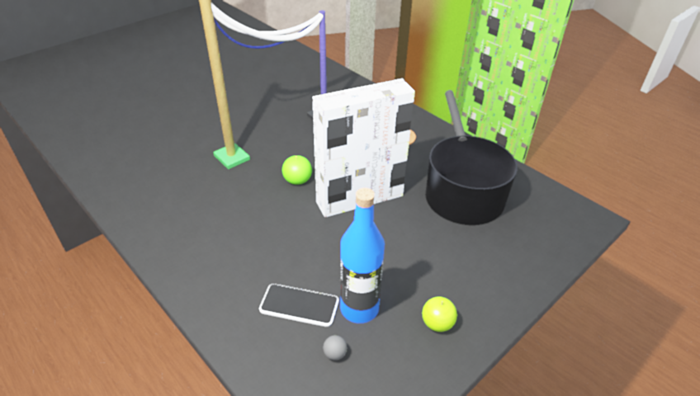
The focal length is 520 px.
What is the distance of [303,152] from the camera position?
1.405 m

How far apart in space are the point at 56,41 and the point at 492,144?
155.2cm

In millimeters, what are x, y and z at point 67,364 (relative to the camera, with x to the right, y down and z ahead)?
(-1031, 607, 1900)

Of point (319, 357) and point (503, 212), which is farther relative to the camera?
point (503, 212)

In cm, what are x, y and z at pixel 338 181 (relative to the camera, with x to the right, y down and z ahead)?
(-2.7, -3.8, 116.2)

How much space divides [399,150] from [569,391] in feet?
4.072

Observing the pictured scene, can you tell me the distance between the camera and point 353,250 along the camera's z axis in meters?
0.880

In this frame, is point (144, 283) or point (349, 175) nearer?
point (144, 283)

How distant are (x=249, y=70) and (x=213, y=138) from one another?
0.387 m

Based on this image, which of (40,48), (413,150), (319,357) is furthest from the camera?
(40,48)

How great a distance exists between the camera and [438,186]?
1183 millimetres

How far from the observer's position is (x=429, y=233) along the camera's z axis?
118.7 cm

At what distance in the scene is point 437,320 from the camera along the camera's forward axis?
0.959m

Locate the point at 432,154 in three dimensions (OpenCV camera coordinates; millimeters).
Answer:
(195, -103, 1239)

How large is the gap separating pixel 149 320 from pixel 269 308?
48.52 inches

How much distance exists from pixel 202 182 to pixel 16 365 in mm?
1212

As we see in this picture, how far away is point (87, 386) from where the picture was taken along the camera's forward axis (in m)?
1.838

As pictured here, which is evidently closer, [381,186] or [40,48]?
[381,186]

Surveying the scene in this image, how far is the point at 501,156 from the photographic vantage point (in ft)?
4.126

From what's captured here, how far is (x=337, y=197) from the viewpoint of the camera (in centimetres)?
119.5

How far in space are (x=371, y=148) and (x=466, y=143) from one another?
28.5 cm

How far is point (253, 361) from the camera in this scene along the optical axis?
3.089ft

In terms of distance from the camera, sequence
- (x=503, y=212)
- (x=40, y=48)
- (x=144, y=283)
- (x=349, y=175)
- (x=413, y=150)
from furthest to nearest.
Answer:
(x=40, y=48) > (x=413, y=150) > (x=503, y=212) > (x=349, y=175) > (x=144, y=283)
